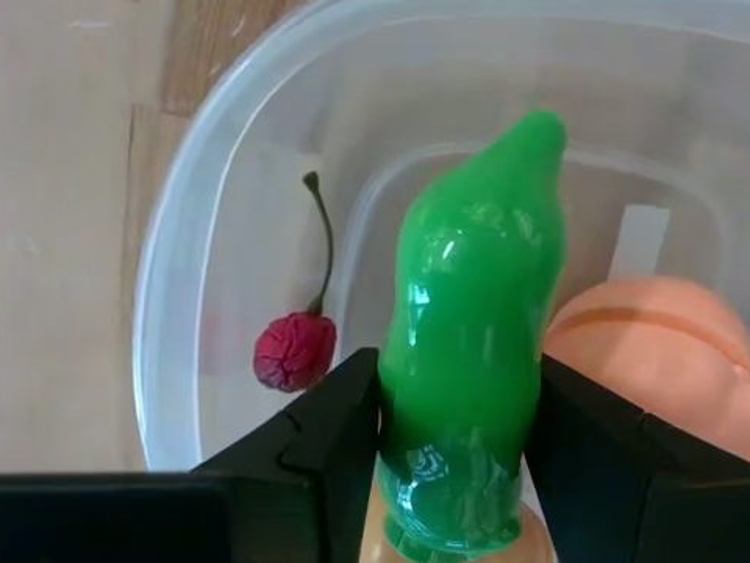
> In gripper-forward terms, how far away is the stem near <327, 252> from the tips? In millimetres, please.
26 millimetres
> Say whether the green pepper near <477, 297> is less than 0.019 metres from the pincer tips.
No
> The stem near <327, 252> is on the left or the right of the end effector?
Left
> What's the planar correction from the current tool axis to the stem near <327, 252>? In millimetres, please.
Left by 31 millimetres and up by 20 millimetres
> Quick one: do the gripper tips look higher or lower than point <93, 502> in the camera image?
Higher
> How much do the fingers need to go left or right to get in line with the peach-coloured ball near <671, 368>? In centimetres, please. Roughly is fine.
Right by 4 centimetres
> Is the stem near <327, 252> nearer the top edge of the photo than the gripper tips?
Yes
